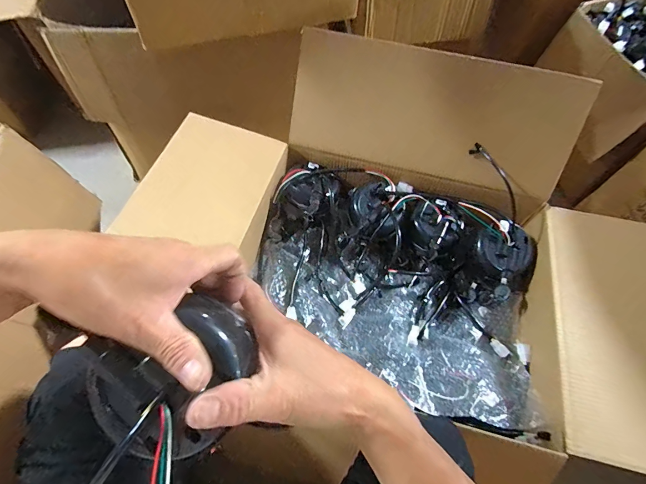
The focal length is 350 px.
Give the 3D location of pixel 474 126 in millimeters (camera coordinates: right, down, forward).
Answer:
(285, -218, 661)

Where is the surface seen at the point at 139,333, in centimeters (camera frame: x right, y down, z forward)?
(-11.1, 5.6, 21.4)

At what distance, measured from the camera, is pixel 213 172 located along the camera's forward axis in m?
0.644

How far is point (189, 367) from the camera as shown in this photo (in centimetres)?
21.5

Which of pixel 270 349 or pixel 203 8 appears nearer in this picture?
pixel 270 349

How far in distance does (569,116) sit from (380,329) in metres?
0.489

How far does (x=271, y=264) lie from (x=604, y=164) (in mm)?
998

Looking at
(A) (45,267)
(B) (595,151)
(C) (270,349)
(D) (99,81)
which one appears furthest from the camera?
(B) (595,151)

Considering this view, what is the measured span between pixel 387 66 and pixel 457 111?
15.9 cm

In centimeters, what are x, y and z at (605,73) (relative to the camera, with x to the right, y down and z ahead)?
(77.4, -46.1, 96.3)

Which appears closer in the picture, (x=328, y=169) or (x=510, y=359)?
(x=510, y=359)

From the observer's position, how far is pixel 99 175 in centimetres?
116.3

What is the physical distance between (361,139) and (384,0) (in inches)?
25.04

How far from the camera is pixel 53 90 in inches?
45.94

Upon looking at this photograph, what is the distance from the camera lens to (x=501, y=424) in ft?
1.695

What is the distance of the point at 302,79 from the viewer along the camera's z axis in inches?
25.30

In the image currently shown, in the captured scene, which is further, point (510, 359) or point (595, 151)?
point (595, 151)

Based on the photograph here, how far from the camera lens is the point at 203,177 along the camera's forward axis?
640 millimetres

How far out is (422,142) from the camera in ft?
2.273

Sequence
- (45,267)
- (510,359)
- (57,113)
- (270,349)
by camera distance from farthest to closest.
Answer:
(57,113) > (510,359) > (270,349) > (45,267)

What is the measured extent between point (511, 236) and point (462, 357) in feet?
0.768

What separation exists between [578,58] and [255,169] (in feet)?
3.308

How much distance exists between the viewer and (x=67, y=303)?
0.677 ft
